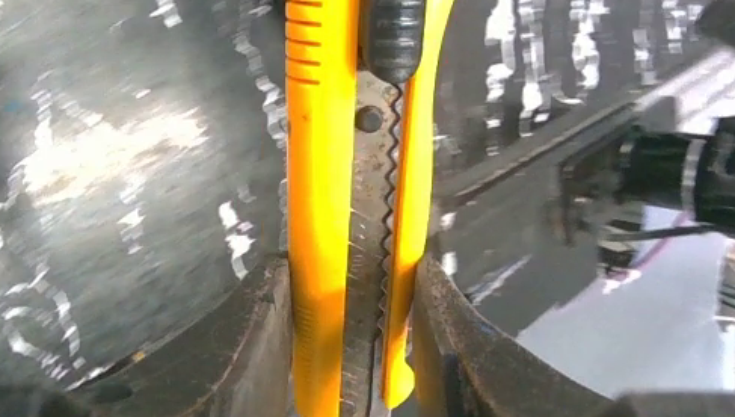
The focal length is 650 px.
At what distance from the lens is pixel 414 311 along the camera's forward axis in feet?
0.407

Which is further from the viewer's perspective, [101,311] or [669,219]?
[669,219]

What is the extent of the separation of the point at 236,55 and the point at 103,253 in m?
0.100

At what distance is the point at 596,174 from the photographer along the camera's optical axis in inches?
20.35

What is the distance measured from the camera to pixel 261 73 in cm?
29.4

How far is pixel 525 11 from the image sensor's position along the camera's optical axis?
0.428 m

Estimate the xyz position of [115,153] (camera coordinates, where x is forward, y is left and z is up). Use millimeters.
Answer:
(253, 99, 22)

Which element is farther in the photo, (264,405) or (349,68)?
(349,68)

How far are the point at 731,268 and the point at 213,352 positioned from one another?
33.21 inches

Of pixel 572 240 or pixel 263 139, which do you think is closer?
pixel 263 139

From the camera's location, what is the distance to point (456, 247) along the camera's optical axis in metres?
0.419

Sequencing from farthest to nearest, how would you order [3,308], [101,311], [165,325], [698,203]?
1. [698,203]
2. [165,325]
3. [101,311]
4. [3,308]

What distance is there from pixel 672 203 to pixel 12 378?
460 millimetres

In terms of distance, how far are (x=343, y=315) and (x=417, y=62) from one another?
55 millimetres

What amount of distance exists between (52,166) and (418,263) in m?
0.166

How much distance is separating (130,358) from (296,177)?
18.2cm

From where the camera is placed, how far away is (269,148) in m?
0.304

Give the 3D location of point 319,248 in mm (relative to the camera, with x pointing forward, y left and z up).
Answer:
(131, 10, -8)

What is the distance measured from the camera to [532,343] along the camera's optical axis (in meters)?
0.498

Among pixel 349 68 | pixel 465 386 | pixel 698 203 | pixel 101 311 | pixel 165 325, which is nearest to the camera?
pixel 465 386

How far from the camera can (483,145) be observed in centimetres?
41.7

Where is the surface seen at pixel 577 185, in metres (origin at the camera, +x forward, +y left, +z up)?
(0.504, -0.161, 0.018)

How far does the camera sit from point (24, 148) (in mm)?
230
